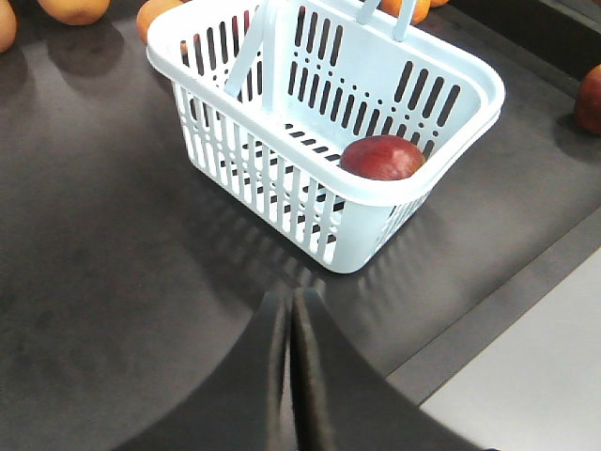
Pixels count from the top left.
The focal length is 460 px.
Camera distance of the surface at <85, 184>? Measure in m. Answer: 0.472 meters
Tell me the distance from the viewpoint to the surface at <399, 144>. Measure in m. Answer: 0.432 meters
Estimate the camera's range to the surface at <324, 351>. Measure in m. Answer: 0.084 meters
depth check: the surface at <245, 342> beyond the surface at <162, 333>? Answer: no
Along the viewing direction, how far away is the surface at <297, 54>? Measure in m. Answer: 0.519 meters
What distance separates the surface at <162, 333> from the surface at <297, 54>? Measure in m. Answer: 0.327 meters
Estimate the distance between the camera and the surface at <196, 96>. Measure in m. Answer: 0.360 meters
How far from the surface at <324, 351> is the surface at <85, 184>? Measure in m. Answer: 0.444 meters
